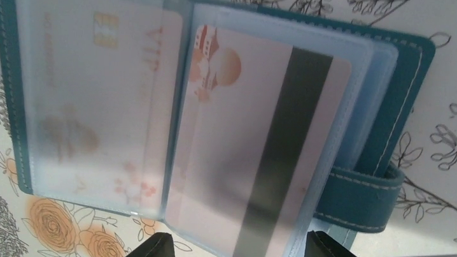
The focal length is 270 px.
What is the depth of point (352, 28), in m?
0.088
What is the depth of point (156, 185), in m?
0.123
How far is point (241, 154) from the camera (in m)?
0.101
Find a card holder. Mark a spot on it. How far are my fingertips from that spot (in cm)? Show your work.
Where the fingertips would meet: pixel (242, 247), depth ≈ 9.5 cm
Card holder: pixel (182, 127), depth ≈ 10.8 cm
Ahead = object depth − fingertip depth = 10.8 − 9.5 = 1.3 cm
Right of the fingertips ≈ -2.3 cm
Down from the fingertips ≈ -4.3 cm
Straight-line distance = √(ahead² + right² + down²) = √(1.3² + (-2.3)² + (-4.3)²) = 5.0 cm
